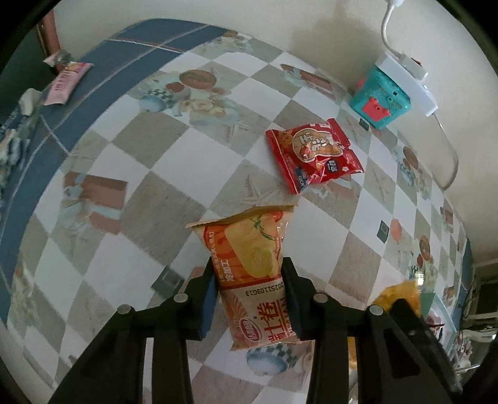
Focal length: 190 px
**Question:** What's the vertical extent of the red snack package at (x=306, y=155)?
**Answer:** Approx. 4.1 centimetres.

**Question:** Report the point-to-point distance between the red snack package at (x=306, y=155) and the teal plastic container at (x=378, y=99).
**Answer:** Approx. 18.8 centimetres.

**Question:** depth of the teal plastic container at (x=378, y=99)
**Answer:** Approx. 19.8 centimetres.

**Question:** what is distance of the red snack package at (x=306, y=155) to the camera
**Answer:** Approx. 16.4 centimetres.

